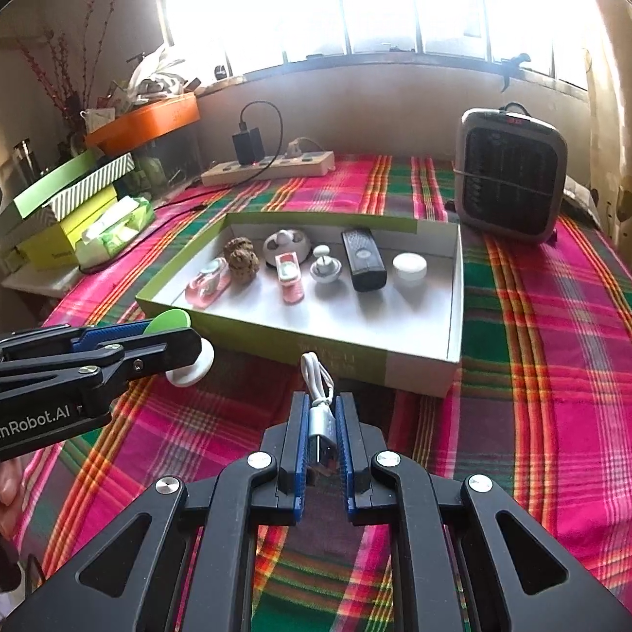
(1) Is the black remote less wide than 14 millimeters? Reply YES or NO.
Solution: NO.
(2) To move the small white cap at column 408, row 264 onto the spot where the black remote at column 368, row 271 is, which way and how far in camera left/right, up/down and forward/back? I need it in mm. No need to be exact. Count right and up and forward as positive.
Solution: (-32, -7, -3)
